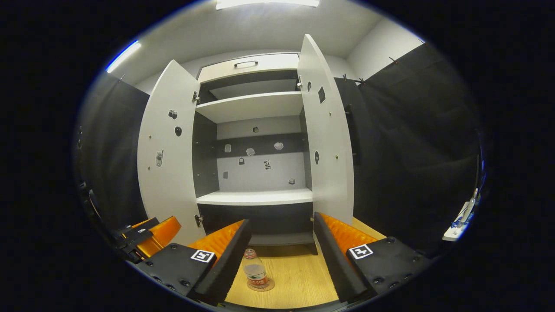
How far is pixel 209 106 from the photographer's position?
493 millimetres

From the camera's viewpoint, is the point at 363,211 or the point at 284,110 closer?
the point at 284,110

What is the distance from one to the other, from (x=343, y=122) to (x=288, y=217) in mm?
676

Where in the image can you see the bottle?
(255,272)

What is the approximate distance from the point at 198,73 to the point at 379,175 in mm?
1396

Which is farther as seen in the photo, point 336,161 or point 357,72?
point 357,72

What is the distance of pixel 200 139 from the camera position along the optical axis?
552 millimetres

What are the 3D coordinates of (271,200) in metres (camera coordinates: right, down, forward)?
(-0.024, 0.168, 0.482)

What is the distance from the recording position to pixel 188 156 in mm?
449

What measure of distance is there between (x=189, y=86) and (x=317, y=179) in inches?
25.00

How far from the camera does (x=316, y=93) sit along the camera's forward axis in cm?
31.7

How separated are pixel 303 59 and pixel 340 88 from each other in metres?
0.775

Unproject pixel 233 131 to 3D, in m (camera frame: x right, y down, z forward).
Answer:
(-0.256, -0.188, 0.756)

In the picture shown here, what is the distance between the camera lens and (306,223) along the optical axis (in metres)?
0.627

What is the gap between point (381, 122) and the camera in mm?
839

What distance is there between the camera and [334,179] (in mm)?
270

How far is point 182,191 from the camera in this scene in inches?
15.23

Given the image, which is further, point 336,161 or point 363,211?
point 363,211
